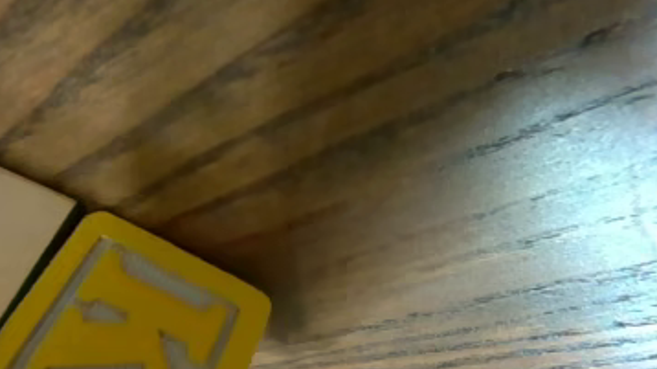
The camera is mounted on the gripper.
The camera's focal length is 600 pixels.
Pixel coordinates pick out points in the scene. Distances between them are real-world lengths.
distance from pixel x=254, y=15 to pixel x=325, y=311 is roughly 5.0 cm
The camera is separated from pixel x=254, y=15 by 6.1 cm.
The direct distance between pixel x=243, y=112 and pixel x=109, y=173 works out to 2.4 cm.
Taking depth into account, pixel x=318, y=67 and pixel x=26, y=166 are 4.7 cm apart.
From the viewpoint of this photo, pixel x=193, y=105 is 7.0 cm away.
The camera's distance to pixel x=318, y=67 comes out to 6.4 cm.
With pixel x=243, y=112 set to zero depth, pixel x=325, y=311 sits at 2.4 cm.
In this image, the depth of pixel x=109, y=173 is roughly 8.0 cm.
